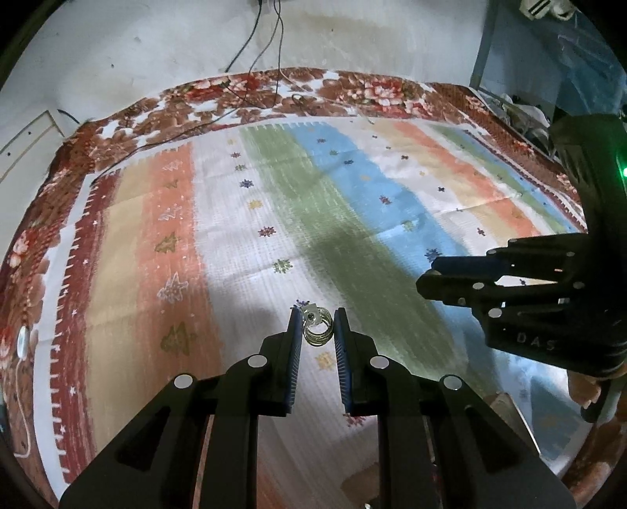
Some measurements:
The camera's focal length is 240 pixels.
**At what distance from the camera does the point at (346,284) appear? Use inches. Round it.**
It's about 10 inches away.

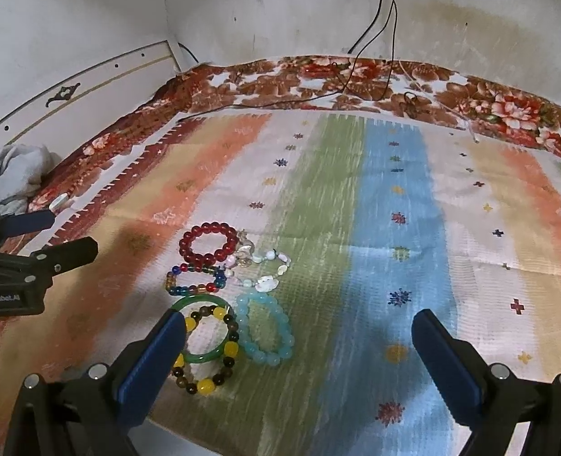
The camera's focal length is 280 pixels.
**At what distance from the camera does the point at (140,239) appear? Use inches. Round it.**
It's about 14 inches away.

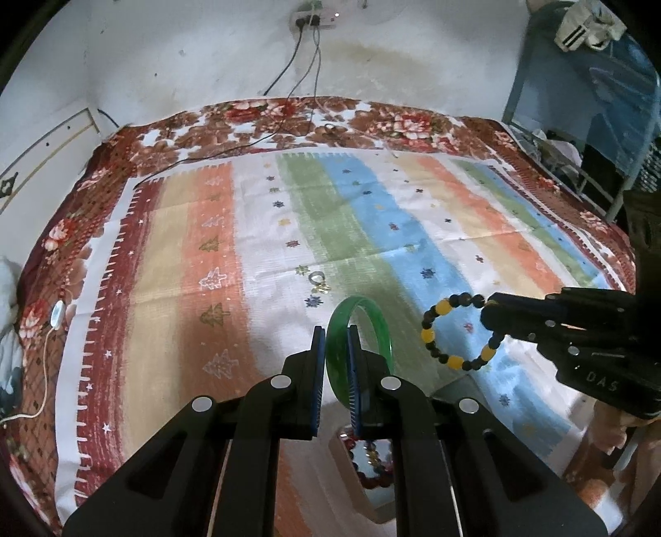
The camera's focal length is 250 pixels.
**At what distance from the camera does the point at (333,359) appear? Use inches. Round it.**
It's about 5 inches away.

